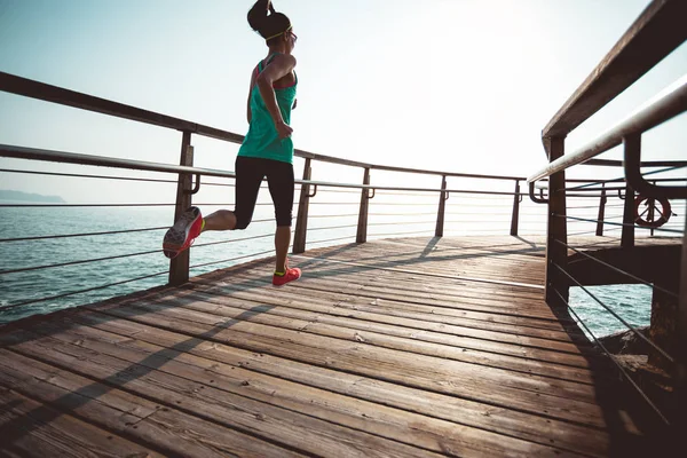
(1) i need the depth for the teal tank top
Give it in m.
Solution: 2.25 m
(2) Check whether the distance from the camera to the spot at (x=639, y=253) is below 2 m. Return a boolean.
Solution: false
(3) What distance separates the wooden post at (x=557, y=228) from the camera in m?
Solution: 2.43 m
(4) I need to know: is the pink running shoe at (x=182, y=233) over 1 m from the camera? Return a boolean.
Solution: true
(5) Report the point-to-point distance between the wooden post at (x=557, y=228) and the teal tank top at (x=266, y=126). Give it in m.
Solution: 1.74 m
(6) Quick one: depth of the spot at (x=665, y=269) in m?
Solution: 3.38 m
